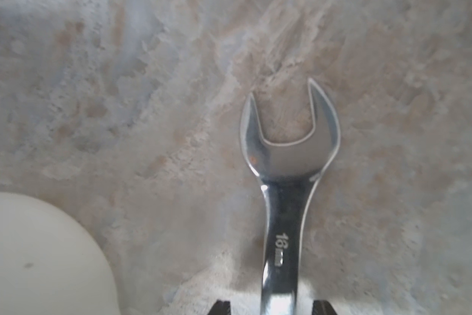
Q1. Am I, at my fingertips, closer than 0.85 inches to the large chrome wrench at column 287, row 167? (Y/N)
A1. N.

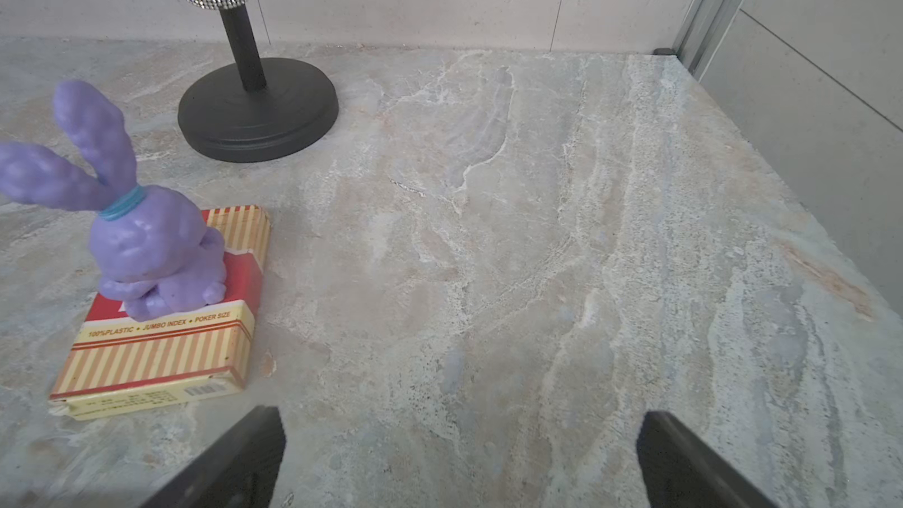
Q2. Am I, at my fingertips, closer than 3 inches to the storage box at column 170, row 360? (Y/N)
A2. N.

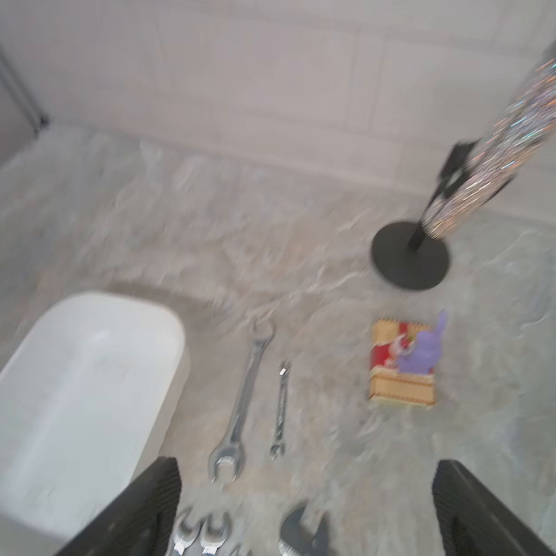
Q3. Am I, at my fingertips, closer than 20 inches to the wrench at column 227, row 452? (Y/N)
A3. Y.

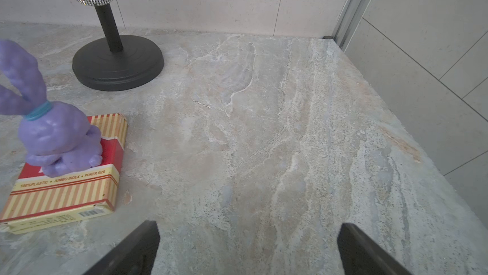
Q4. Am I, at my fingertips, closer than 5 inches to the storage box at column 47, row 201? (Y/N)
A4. N.

